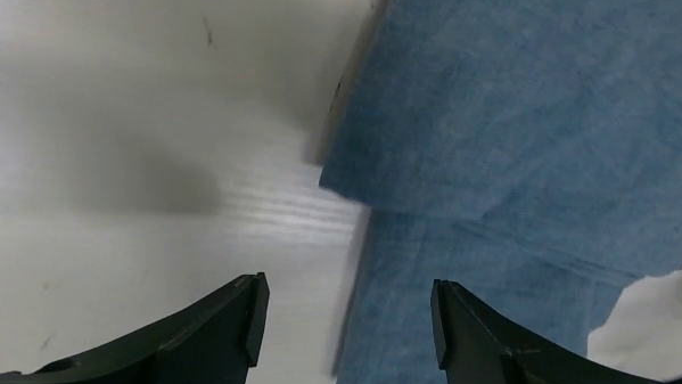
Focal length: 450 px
(1) left or right to line up w/ the cloth at column 535, row 124?
A) right
B) left
Solution: A
